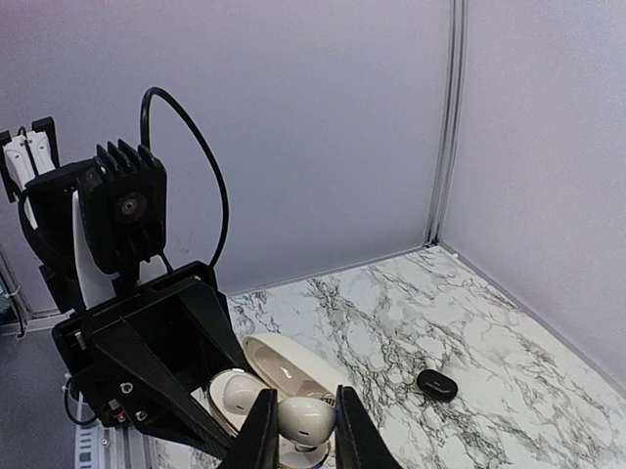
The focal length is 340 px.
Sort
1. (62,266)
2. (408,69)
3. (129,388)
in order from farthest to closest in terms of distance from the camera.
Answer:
(408,69), (62,266), (129,388)

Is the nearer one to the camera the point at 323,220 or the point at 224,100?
the point at 224,100

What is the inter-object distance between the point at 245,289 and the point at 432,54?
0.688m

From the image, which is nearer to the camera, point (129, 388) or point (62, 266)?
point (129, 388)

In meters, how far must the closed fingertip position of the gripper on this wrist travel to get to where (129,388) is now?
0.094

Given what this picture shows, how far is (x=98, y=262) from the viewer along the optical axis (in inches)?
5.01

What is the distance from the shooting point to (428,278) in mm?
697

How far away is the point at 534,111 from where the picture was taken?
52.8 cm

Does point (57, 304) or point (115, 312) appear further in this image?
point (57, 304)

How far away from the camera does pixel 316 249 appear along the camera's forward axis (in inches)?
30.05

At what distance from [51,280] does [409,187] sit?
0.755 metres

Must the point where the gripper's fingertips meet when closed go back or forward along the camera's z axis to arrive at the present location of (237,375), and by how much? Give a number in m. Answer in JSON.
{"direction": "forward", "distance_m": 0.026}

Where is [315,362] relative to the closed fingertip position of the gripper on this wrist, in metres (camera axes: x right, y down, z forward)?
(0.003, -0.006, 0.019)

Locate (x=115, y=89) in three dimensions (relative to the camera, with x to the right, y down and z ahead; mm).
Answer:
(-312, -236, 463)

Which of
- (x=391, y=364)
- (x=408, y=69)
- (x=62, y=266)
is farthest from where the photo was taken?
(x=408, y=69)

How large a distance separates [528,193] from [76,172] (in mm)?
727

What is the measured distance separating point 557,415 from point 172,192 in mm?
756

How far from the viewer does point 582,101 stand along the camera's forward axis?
0.423 meters

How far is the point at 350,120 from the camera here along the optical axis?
0.658 m

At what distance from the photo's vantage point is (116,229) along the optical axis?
0.123 m

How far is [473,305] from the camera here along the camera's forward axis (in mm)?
615

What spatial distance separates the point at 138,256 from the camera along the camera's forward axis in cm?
13.8

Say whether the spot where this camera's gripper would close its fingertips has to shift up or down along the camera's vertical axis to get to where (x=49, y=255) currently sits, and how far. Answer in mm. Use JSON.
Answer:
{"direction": "up", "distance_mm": 36}

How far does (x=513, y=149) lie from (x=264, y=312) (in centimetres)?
60.5

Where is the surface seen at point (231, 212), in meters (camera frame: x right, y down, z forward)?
(-0.142, -0.038, 0.645)

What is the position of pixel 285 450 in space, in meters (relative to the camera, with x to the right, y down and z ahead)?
(-0.006, 0.071, 0.094)

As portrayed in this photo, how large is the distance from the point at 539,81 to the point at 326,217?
1.768 ft
